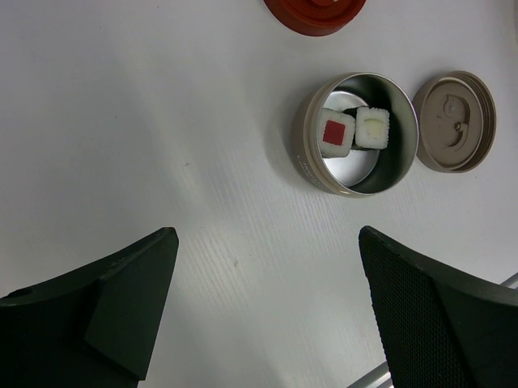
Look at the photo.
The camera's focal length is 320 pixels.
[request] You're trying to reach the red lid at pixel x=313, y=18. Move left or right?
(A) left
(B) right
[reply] (B) right
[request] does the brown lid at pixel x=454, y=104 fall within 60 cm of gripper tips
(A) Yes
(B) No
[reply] (A) Yes
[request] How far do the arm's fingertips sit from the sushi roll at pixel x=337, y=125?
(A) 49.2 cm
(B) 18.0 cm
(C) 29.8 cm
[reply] (B) 18.0 cm
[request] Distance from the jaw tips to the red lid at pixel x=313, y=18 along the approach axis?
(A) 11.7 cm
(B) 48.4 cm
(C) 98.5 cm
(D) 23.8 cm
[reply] (D) 23.8 cm
